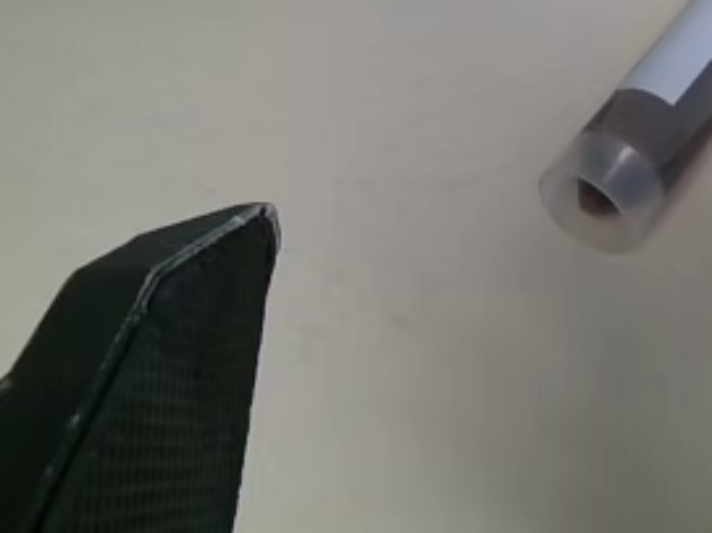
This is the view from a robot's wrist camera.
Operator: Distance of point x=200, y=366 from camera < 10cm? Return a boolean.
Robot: True
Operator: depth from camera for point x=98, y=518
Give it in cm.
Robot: 6.8
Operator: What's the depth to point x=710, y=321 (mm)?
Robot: 237
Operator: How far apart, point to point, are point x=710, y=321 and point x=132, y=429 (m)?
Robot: 0.192
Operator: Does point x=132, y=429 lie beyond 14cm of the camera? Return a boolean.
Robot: False
